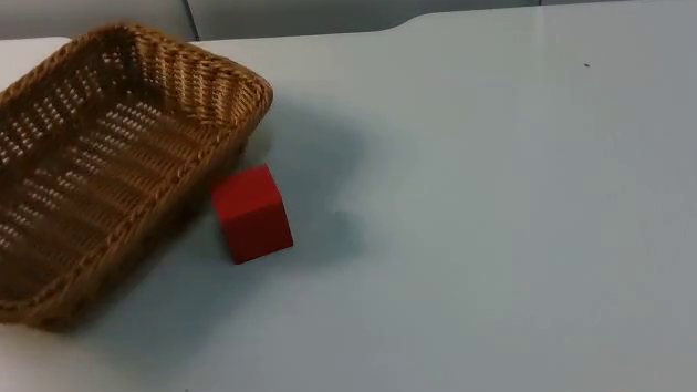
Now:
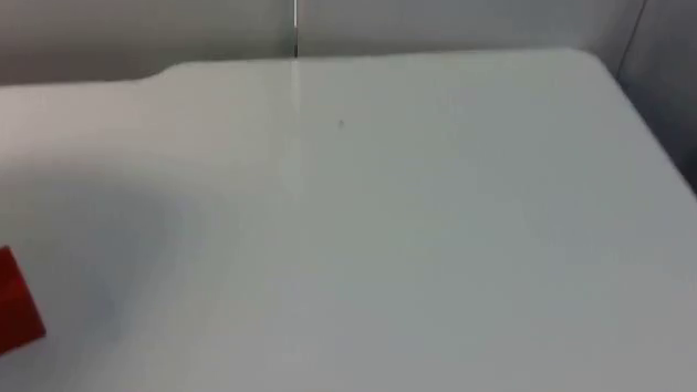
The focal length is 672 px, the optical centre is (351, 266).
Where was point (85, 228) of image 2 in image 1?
[329, 159]
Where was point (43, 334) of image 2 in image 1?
[291, 244]
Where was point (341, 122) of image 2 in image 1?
[586, 65]
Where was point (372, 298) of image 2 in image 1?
[611, 238]
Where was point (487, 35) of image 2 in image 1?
out of view
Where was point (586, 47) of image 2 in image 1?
out of view
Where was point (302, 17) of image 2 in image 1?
out of view
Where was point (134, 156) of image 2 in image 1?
[375, 97]
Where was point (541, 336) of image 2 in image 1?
out of view
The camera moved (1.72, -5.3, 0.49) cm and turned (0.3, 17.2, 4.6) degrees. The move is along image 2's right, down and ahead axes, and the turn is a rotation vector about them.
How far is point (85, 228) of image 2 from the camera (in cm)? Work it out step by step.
Same point in image 1: (329, 159)
Lens distortion: small
Corrected for the turn = (329, 159) rotated by (-0.3, -17.2, -4.6) degrees = (110, 167)
Shift in y = 167 − 228 = -61 px
Pixels from centre = 167 − 266 = -99 px
Depth = (focal length × move down − pixels from centre × move ahead) ÷ shift = (672 × (-5.3) − (-99) × 0.49) ÷ (-61) = (-3561.6 − (-48.51)) ÷ (-61) = -3513.09 ÷ (-61) = 57.6 cm
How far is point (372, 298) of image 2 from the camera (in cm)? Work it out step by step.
Same point in image 1: (611, 238)
Lens distortion: small
Corrected for the turn = (611, 238) rotated by (-0.3, -17.2, -4.6) degrees = (395, 232)
Shift in y = 232 − 298 = -66 px
Pixels from centre = 232 − 266 = -34 px
Depth = (focal length × move down − pixels from centre × move ahead) ÷ shift = (672 × (-5.3) − (-34) × 0.49) ÷ (-66) = (-3561.6 − (-16.66)) ÷ (-66) = -3544.94 ÷ (-66) = 53.7 cm
